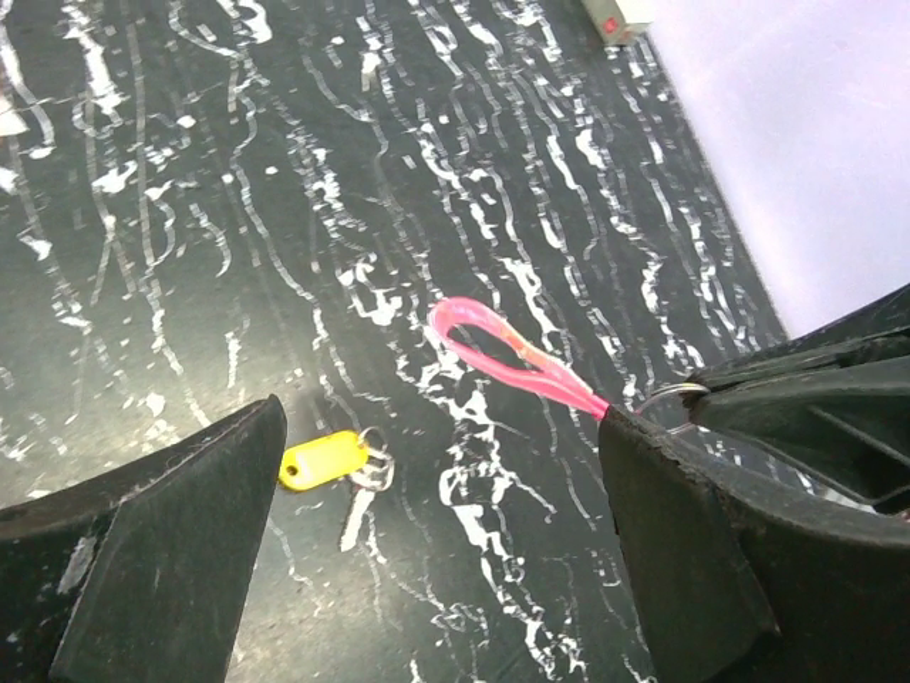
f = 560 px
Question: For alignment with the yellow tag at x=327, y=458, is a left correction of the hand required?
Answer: yes

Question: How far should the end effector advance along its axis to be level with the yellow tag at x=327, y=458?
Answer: ~0.054m

